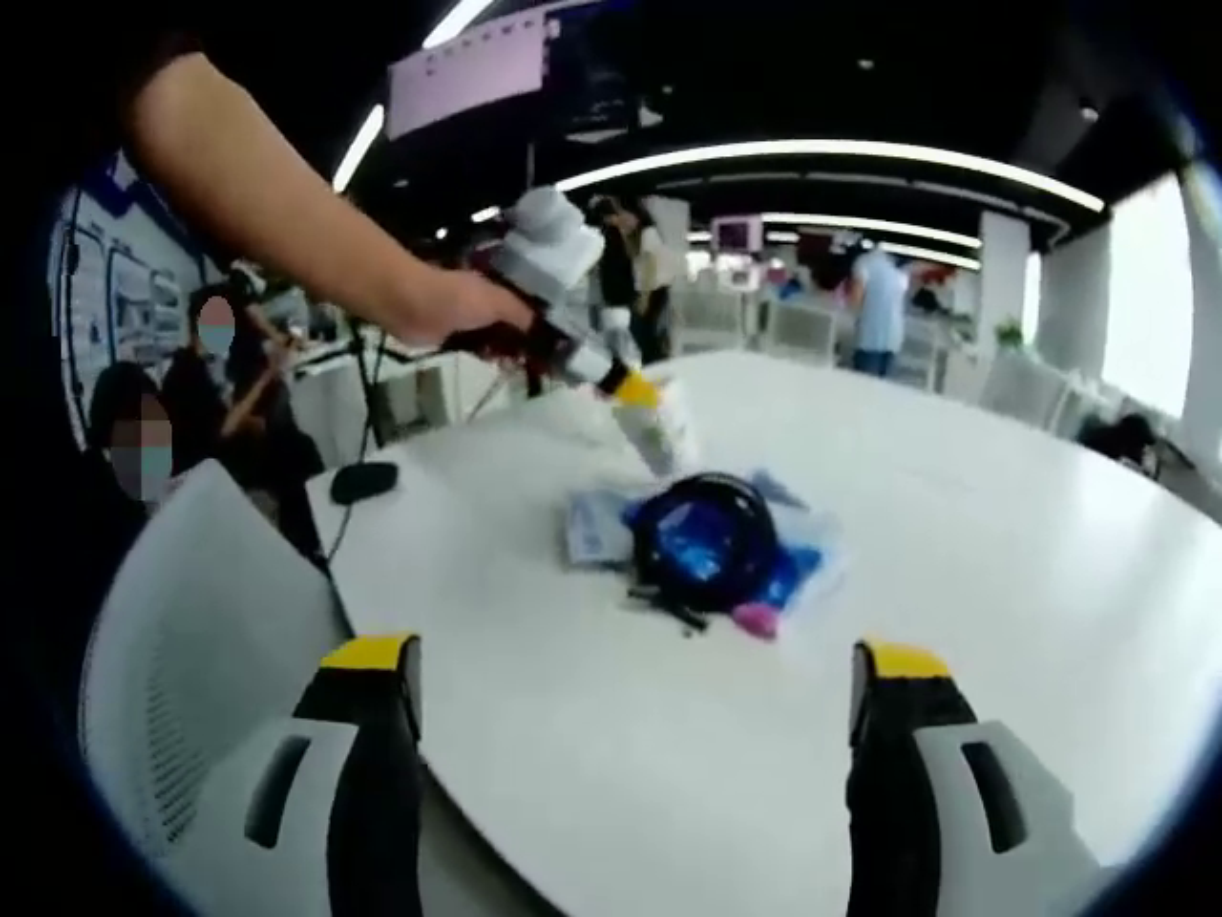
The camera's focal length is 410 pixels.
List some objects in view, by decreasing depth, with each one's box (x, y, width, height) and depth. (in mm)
1. white chair: [670, 290, 77, 65], 2783 mm
2. white chair: [764, 298, 76, 67], 2372 mm
3. white chair: [892, 317, 57, 75], 2326 mm
4. black computer mouse: [330, 462, 67, 44], 418 mm
5. black cable coil: [630, 472, 149, 141], 280 mm
6. pink object: [731, 604, 48, 36], 247 mm

